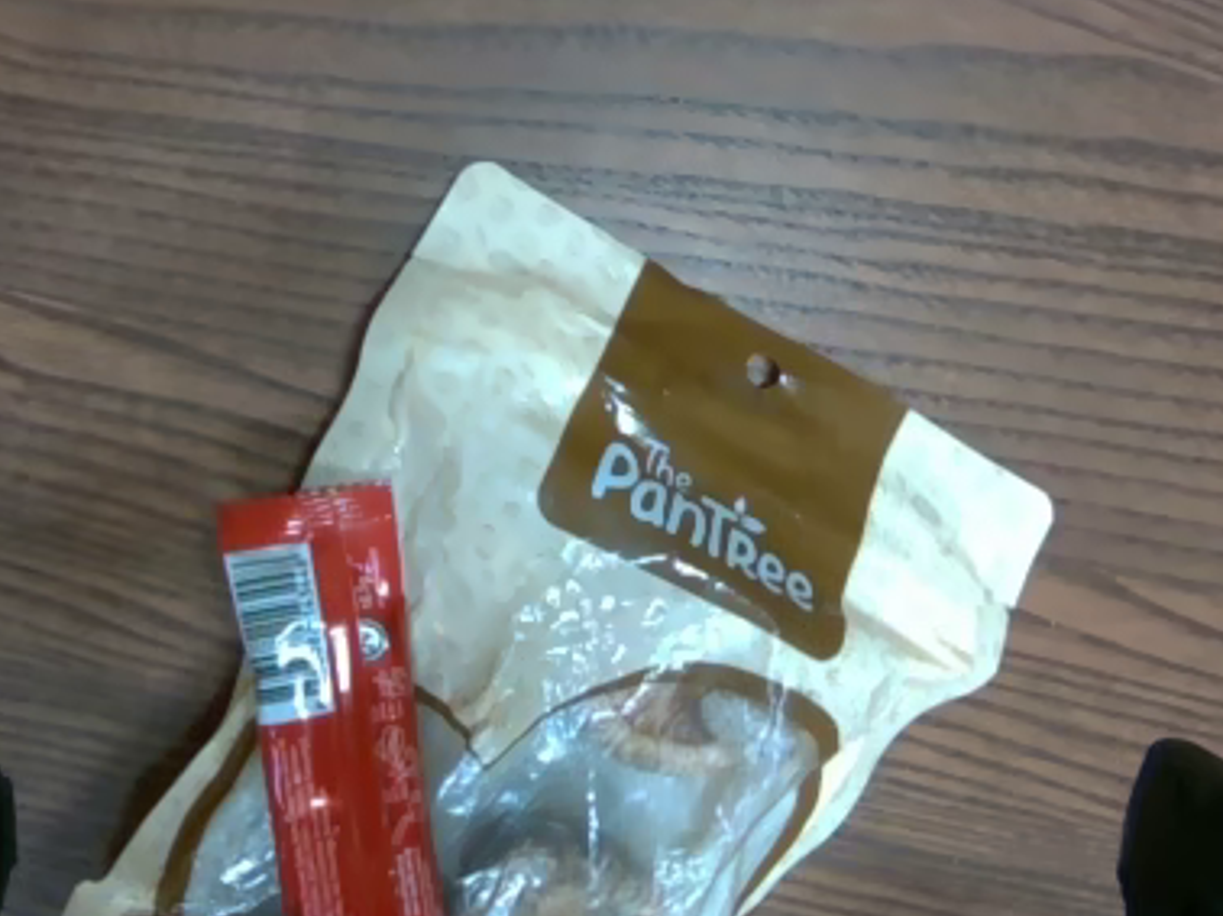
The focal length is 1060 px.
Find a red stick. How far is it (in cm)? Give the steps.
Position in the image: (331, 768)
Endpoints: (262, 762), (417, 744)
Apparent span = √((417 − 262)² + (762 − 744)²) = 156 px
Actual span ≈ 2.8 cm
Distance = focal length × actual span ÷ apparent span = 1060 × 2.8 ÷ 156 = 19.0 cm
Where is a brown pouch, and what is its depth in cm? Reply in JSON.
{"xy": [726, 522], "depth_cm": 21.0}
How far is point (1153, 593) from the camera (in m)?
0.249
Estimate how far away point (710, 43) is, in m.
0.230
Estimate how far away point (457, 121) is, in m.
0.223
